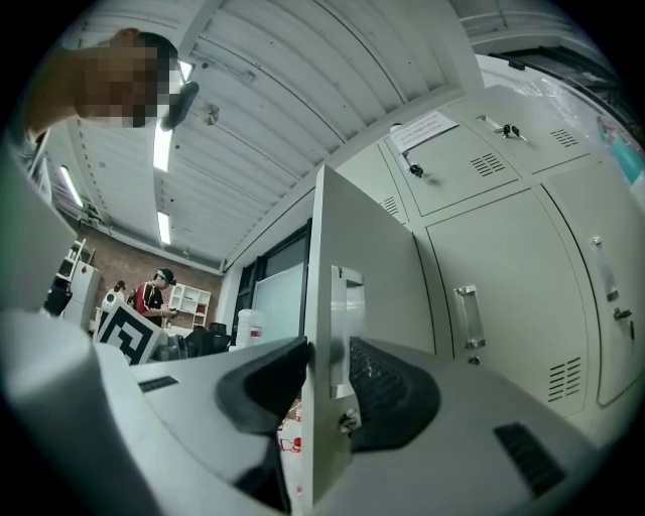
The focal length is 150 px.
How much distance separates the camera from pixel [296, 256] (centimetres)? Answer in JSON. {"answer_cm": 228.7}
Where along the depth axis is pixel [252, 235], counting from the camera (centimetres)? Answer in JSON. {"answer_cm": 278.1}
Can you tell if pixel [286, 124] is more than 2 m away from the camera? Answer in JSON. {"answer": false}
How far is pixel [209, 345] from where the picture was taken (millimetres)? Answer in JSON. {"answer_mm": 1719}
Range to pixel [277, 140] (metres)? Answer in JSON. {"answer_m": 1.375}
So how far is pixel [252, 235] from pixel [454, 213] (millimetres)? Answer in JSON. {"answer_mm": 3049}
